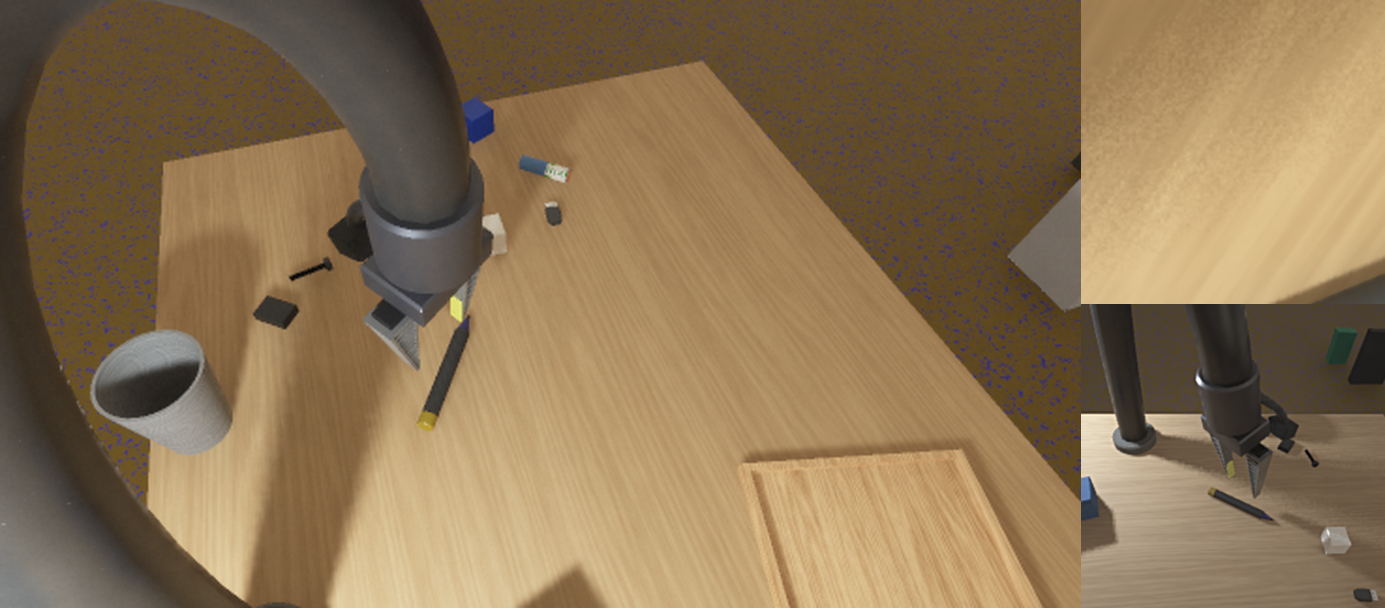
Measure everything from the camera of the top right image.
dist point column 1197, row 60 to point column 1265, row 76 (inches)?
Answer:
0.5 inches
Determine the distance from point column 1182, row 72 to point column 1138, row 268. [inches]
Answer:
1.7 inches
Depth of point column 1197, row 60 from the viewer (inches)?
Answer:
5.7 inches
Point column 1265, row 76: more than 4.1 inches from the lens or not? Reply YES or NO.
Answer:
YES
